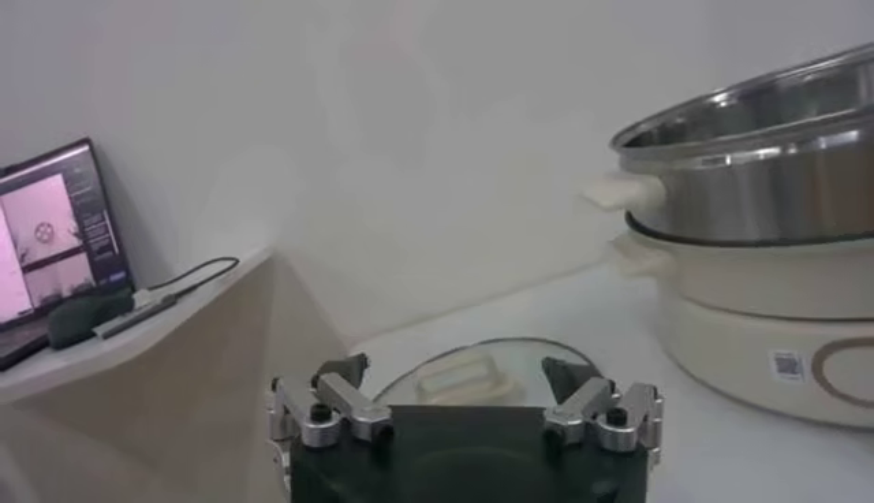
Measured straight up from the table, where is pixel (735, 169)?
20.0 cm.
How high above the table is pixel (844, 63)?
20.9 cm.
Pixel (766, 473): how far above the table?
0.0 cm.
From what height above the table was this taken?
29.2 cm.
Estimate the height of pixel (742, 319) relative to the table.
8.5 cm.
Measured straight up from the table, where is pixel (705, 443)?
0.0 cm.
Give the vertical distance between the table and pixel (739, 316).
8.7 cm.
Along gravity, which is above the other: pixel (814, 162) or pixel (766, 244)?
Pixel (814, 162).
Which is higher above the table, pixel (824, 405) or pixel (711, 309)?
Pixel (711, 309).
